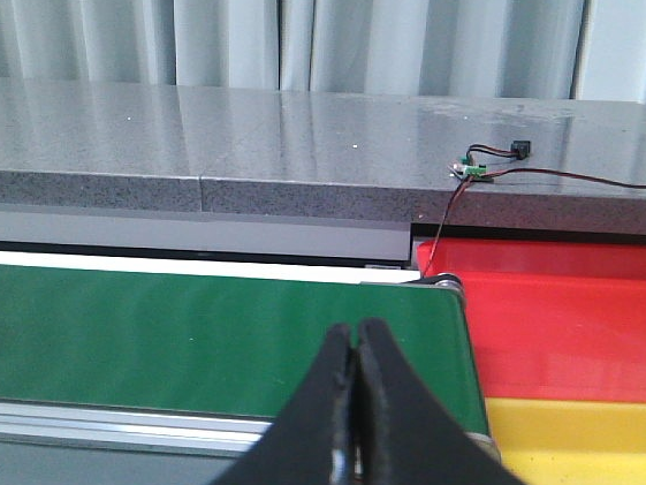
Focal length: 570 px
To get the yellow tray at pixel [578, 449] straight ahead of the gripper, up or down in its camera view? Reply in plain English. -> Per the wrist feed, pointing the jaws at the yellow tray needs a move down.
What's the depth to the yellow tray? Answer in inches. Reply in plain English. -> Seen from the camera, the yellow tray lies at a depth of 14.3 in.
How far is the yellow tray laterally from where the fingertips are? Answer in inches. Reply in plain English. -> Seen from the wrist camera, the yellow tray is offset from the fingertips by 5.5 in right.
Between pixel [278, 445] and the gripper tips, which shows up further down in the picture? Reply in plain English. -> Pixel [278, 445] is further down in the picture.
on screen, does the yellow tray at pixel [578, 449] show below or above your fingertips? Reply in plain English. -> The yellow tray at pixel [578, 449] appears below the fingertips in the frame.
